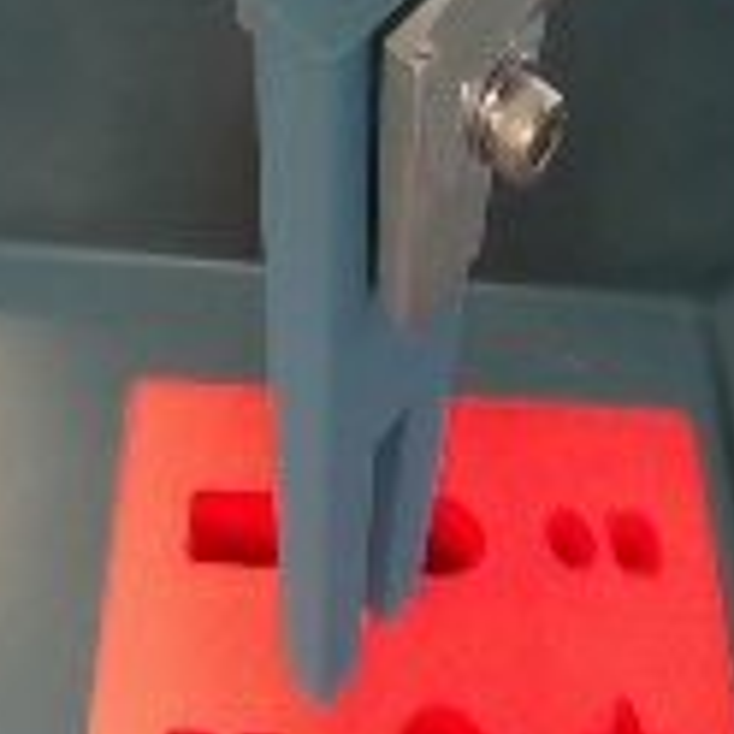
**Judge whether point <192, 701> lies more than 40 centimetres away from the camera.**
No.

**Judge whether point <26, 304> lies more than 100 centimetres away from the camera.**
No.

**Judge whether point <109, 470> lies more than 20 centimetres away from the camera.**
Yes.

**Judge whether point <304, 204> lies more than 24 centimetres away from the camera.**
No.

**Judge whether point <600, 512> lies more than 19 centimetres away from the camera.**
Yes.

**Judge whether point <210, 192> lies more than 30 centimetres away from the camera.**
Yes.

